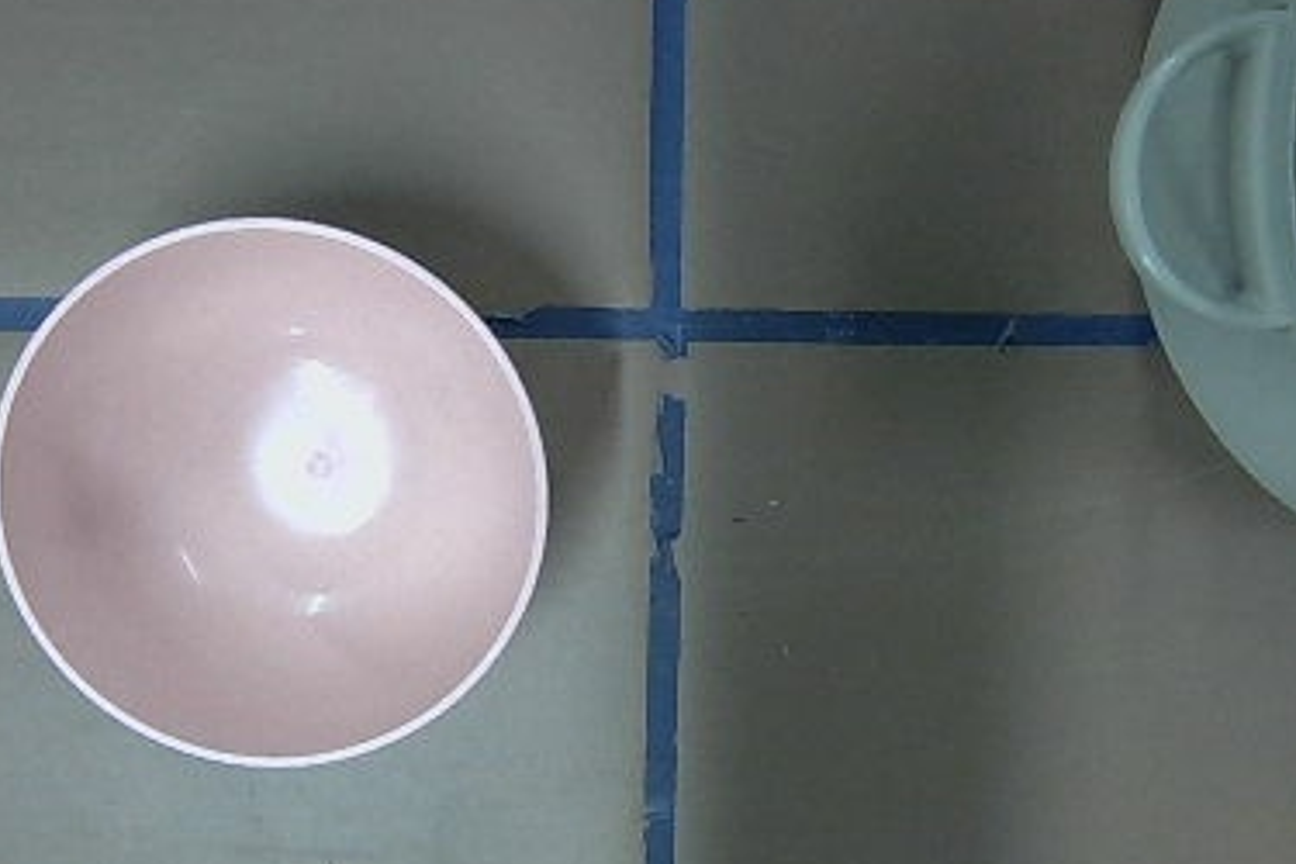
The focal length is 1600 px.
The distance from the camera to the pink bowl is 488mm.
Side to side, the width of the pink bowl is about 148mm.
